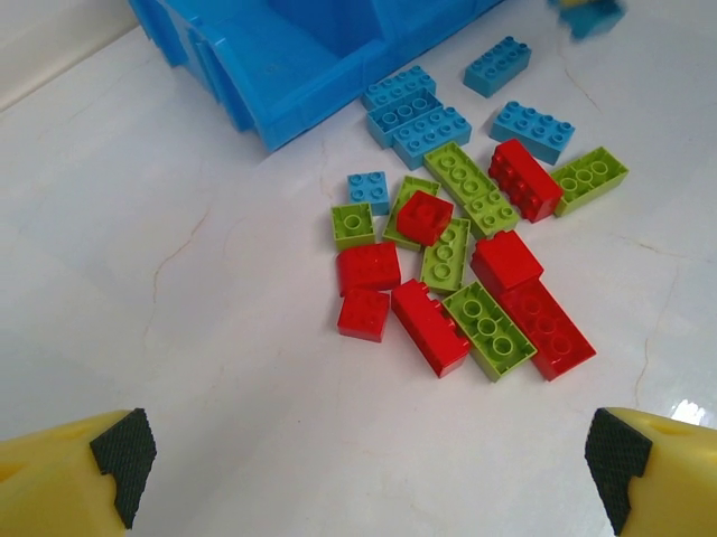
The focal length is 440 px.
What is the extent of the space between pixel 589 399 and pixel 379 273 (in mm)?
166

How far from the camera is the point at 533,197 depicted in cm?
33.8

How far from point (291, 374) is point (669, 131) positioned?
39.1 centimetres

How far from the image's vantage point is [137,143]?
0.431m

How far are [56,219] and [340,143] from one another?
0.873ft

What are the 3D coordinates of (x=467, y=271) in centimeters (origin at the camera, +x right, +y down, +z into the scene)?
(8.4, 0.3, 34.1)

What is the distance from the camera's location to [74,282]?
14.26 inches

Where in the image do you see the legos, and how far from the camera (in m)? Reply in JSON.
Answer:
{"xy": [459, 257], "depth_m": 0.338}

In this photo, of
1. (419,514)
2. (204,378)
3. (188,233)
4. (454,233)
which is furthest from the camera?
(188,233)

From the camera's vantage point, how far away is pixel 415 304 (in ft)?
0.990

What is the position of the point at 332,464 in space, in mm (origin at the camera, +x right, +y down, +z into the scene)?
(-17, 128, 285)

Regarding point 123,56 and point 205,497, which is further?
point 123,56

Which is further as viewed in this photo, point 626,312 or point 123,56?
point 123,56

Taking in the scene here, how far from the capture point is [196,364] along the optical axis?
1.059ft

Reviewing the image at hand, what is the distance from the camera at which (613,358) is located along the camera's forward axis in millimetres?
304

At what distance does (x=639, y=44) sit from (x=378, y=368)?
0.429 metres

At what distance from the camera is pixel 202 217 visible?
383mm

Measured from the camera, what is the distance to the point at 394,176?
38.9cm
